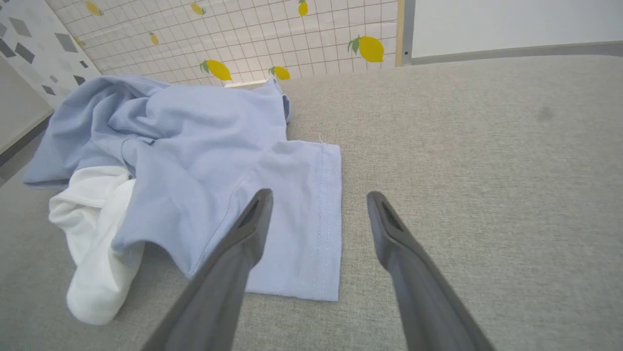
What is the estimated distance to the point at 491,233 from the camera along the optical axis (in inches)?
6.48

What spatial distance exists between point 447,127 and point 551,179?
0.093 meters

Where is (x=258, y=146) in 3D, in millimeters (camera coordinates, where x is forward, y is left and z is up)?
(246, 53, 29)

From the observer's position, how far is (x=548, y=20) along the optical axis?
785 mm

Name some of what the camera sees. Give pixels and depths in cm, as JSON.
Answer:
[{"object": "sleeve hem", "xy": [320, 215], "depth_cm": 19.6}, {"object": "garment", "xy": [194, 146], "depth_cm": 24.7}]

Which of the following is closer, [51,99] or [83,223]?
[83,223]

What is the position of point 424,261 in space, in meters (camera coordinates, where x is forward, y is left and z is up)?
(0.073, -0.035, -0.027)

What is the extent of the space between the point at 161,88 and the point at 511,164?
15.15 inches

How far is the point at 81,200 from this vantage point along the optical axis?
0.242 meters

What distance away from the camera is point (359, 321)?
15.1 cm

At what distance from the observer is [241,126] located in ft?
0.818

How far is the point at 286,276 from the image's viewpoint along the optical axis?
0.175 metres

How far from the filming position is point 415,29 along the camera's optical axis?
890 millimetres

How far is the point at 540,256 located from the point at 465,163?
8.7 centimetres

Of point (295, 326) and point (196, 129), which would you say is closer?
point (295, 326)

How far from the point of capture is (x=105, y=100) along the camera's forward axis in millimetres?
277

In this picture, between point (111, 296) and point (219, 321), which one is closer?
point (219, 321)

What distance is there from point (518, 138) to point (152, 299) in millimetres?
348
